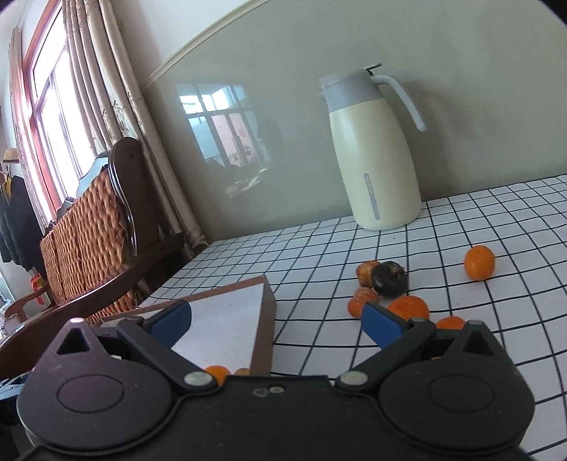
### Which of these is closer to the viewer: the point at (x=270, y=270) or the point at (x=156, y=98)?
The point at (x=270, y=270)

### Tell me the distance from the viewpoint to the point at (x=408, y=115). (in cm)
43.2 cm

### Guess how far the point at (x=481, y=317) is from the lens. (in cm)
18.4 cm

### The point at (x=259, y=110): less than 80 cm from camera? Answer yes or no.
Yes

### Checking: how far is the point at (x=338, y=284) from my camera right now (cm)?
33.9 cm

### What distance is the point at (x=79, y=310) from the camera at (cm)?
43.0 cm

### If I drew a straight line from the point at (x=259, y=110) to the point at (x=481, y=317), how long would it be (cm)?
57.8 cm

